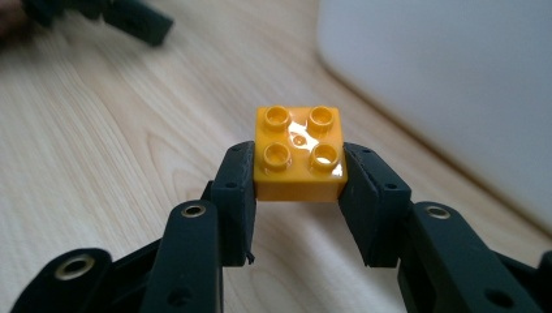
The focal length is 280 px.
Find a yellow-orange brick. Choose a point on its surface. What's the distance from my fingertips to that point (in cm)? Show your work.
Where the fingertips would meet: at (297, 172), depth ≈ 11.2 cm
Yellow-orange brick: at (300, 171), depth ≈ 9.4 cm
Forward = object depth − fingertip depth = 9.4 − 11.2 = -1.8 cm
Right of the fingertips ≈ -0.1 cm
Down from the fingertips ≈ -0.2 cm
Straight-line distance = √(forward² + right² + down²) = √((-1.8)² + (-0.1)² + (-0.2)²) = 1.8 cm
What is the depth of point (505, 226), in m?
0.137
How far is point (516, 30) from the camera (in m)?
0.095
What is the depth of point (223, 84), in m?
0.189
